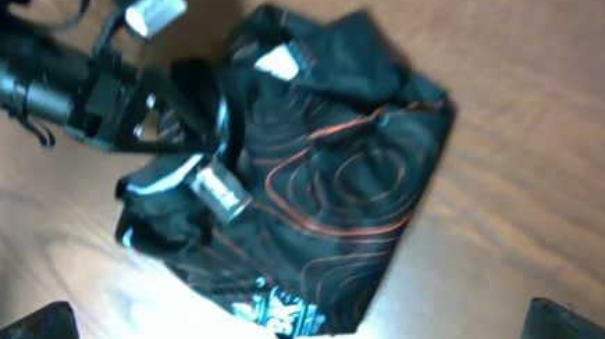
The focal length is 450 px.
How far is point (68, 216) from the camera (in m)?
0.45
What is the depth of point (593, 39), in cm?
30.8
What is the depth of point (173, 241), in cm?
36.5
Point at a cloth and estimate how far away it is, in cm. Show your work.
Position in the image: (348, 125)
Edge pixels: (210, 298), (381, 38)
Size in pixels = sqrt((381 - 210)^2 + (298 - 38)^2) = 311 px
Actual size ≈ 24.8 cm
Distance from the camera = focal length * actual size / size in pixels = 450 * 24.8 / 311 = 35.9 cm
